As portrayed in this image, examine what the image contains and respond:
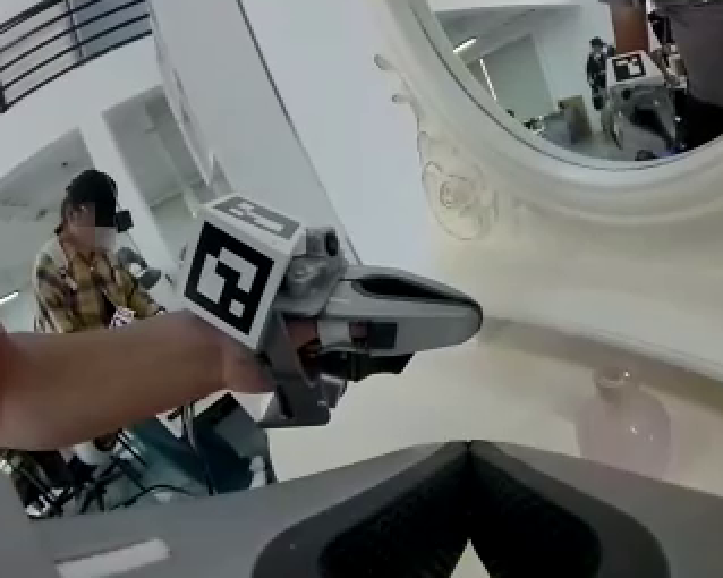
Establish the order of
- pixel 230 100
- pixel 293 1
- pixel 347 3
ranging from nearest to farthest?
1. pixel 347 3
2. pixel 293 1
3. pixel 230 100

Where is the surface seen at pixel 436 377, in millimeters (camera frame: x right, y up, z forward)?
(97, -122, 454)

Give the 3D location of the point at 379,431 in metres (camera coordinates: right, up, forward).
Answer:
(0.017, -0.181, 0.428)

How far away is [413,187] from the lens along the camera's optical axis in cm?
60.0

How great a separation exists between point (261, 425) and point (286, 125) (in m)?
1.019

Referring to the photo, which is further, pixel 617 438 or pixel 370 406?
pixel 370 406

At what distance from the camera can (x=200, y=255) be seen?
21.3cm

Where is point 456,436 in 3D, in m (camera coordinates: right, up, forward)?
(0.098, -0.165, 0.355)

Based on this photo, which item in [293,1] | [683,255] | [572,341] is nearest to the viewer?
[683,255]

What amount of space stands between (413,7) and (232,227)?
39.4cm

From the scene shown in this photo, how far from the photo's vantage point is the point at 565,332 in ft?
0.900

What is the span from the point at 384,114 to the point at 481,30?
4484mm

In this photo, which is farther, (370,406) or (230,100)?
(230,100)

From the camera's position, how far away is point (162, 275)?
7.751 feet

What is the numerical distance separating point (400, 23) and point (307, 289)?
1.245 ft

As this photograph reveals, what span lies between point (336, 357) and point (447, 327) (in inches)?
3.38

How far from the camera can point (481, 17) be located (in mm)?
3413

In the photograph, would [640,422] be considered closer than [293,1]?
Yes

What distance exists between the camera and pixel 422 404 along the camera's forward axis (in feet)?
1.399

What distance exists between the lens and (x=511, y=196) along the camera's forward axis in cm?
38.8

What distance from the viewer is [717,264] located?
7.76 inches

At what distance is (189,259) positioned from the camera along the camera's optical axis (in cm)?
21.7

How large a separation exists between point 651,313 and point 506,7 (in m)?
4.931
